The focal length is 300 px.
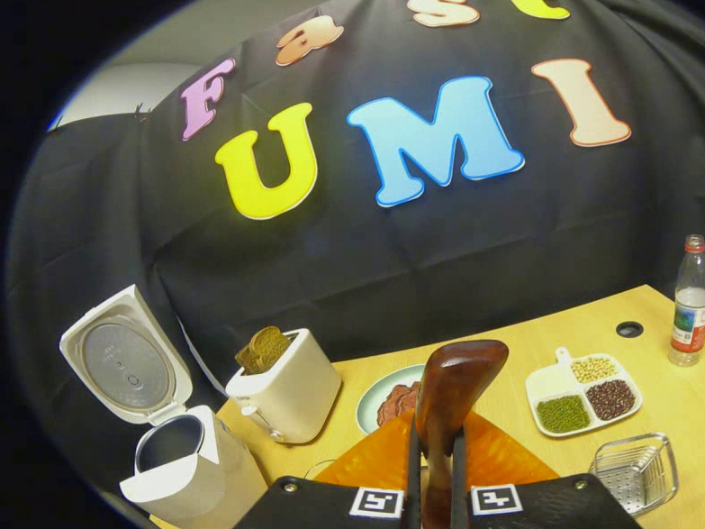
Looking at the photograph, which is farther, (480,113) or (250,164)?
(250,164)

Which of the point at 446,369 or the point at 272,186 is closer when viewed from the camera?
the point at 446,369

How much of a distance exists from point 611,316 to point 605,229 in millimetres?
239

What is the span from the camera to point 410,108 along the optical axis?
573 mm

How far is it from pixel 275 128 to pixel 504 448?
2.710ft

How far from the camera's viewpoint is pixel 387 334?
2.334 feet

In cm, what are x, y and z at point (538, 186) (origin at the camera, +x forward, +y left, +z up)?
(51.1, -38.7, 20.6)

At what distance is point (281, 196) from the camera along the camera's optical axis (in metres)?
0.711

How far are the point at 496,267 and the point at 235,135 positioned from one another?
822mm

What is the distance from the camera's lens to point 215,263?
804mm

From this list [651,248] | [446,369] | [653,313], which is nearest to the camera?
[446,369]

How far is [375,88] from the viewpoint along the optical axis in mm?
588

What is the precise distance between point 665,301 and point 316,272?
0.819 meters

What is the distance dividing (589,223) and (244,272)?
0.891 metres

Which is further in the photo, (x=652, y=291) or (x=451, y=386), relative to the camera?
(x=652, y=291)

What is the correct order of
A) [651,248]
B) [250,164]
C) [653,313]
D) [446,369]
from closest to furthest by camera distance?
[446,369] → [653,313] → [651,248] → [250,164]

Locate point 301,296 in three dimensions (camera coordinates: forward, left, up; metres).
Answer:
(0.754, 0.138, -0.093)

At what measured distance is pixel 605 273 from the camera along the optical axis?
487 mm

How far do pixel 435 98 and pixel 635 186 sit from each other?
535 mm

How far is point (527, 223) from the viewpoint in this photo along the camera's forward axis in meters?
0.540

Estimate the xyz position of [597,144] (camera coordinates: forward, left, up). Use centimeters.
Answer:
(42.7, -51.9, 33.8)

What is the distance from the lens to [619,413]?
0.637 feet

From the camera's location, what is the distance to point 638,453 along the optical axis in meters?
0.125
